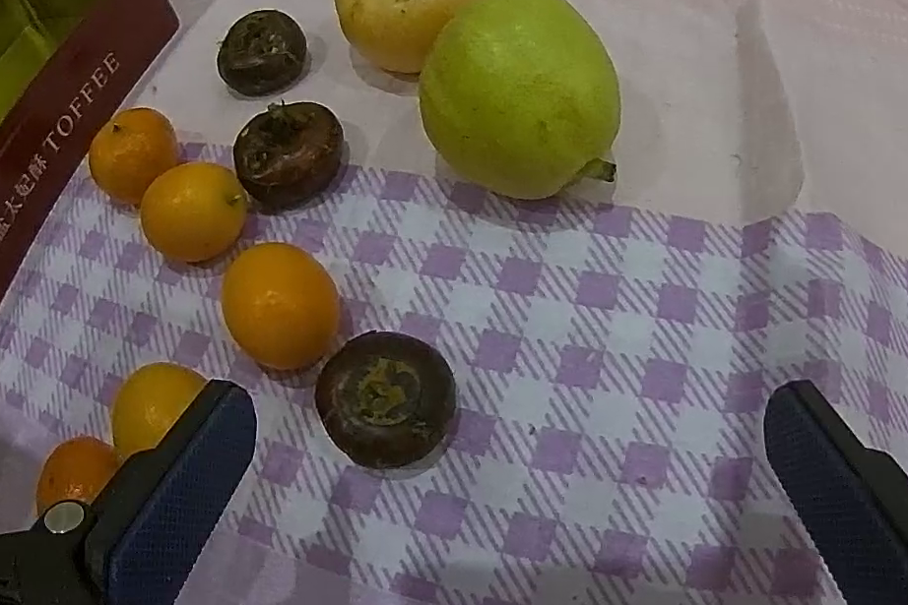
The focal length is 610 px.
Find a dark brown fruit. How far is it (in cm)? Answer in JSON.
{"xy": [384, 396], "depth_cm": 15.4}
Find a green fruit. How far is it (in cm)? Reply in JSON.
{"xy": [521, 104], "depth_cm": 16.7}
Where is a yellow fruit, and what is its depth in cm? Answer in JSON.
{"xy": [193, 211], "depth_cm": 18.7}
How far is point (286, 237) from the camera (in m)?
0.210
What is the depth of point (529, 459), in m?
0.163
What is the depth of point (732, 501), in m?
0.149
